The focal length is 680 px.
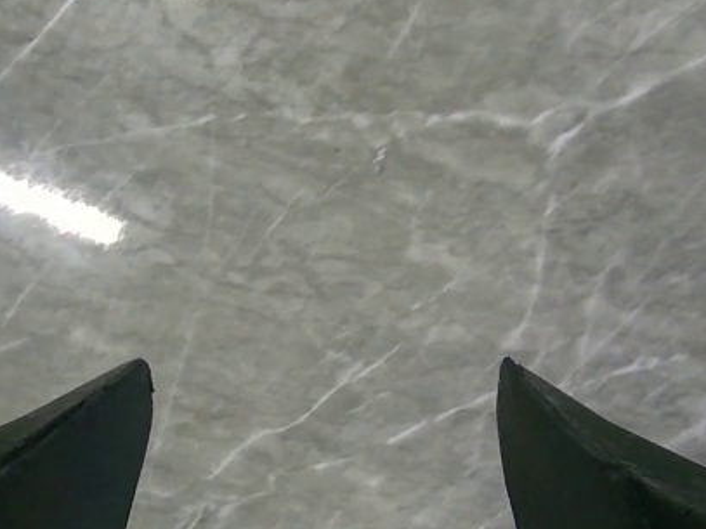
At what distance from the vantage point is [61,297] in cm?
35.5

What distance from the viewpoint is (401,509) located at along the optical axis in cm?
38.8

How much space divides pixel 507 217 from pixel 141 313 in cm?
19.7

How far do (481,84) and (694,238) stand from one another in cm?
13.9

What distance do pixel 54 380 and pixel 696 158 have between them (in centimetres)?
35.6

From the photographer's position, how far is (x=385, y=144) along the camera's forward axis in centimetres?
34.2

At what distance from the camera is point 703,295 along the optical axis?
0.364 meters

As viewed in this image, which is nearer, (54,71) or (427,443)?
(54,71)

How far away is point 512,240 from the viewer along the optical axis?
355 mm

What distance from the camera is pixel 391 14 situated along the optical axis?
0.329m

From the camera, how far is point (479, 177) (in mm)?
347

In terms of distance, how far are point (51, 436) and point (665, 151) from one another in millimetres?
330

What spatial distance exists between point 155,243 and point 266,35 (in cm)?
11.7

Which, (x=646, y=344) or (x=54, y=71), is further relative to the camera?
(x=646, y=344)

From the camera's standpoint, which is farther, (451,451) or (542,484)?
(451,451)

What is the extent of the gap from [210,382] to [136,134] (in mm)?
135

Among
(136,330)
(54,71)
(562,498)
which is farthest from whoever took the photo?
(136,330)

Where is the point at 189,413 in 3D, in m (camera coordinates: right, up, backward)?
(-0.090, -0.082, -0.371)

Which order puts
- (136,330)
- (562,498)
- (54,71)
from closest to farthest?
(562,498) < (54,71) < (136,330)

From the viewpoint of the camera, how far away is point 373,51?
1.091ft

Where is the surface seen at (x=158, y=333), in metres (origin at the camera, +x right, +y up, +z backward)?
(-0.103, -0.037, -0.361)

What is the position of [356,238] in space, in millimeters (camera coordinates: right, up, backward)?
(2, 13, -353)

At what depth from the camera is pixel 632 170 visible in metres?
0.349
